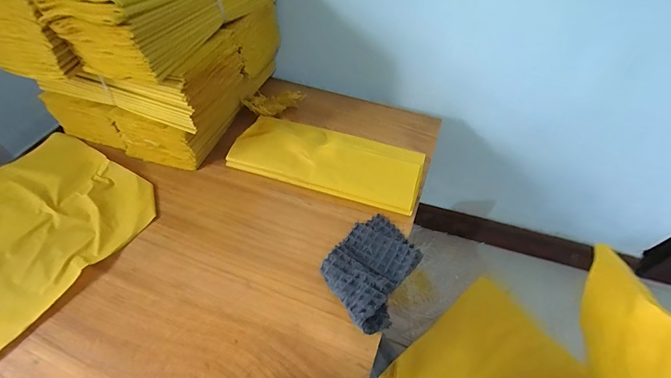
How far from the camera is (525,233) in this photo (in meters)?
0.884

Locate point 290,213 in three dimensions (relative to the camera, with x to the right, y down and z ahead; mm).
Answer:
(-71, 37, 486)

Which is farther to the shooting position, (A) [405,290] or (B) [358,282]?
(A) [405,290]

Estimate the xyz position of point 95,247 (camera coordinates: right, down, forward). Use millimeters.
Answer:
(-339, 83, 441)

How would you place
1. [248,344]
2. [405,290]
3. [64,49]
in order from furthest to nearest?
[405,290] → [64,49] → [248,344]

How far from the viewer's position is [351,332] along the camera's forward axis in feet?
1.235

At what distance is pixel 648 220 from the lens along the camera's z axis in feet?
2.377

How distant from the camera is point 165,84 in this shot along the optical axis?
41.4cm

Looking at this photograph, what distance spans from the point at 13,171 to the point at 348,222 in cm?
56.1

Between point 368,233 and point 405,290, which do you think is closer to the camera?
point 368,233

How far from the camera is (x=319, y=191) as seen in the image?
0.506 meters

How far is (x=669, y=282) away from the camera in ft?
2.904

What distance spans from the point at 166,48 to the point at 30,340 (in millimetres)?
388

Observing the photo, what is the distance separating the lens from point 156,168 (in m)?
0.536

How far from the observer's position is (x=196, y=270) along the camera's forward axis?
1.386ft

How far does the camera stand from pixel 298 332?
375mm

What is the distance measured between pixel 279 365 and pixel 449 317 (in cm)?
42.7

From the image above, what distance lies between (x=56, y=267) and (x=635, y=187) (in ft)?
3.618

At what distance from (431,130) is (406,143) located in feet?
0.191

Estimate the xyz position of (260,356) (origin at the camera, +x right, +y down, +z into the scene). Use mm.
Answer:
(-85, 192, 357)

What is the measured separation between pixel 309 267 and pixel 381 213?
139 millimetres

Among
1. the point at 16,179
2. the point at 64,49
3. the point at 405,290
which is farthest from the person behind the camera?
the point at 405,290

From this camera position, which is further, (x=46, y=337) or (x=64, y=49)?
(x=64, y=49)
